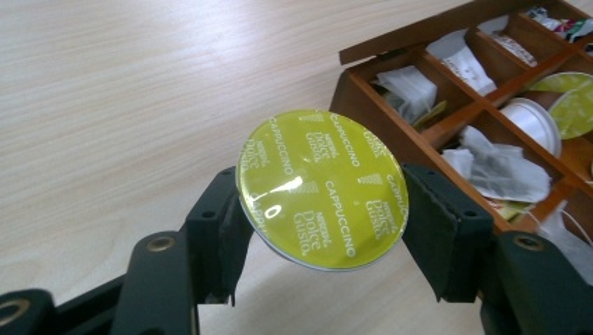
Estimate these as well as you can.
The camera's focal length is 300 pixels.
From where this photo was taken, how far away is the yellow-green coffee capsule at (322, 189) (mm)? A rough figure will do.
The camera depth at the yellow-green coffee capsule at (322, 189) is 77 mm.
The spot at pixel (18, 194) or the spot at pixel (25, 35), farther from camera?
For the spot at pixel (18, 194) versus the spot at pixel (25, 35), the deeper object is the spot at pixel (25, 35).
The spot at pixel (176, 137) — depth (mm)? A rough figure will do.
The spot at pixel (176, 137) has a depth from the camera of 209 mm.
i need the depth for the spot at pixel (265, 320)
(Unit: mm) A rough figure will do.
The depth of the spot at pixel (265, 320) is 159 mm.
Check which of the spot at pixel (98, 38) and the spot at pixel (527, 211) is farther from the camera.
Ranking the spot at pixel (98, 38) and the spot at pixel (527, 211) by depth, the farther comes out as the spot at pixel (98, 38).
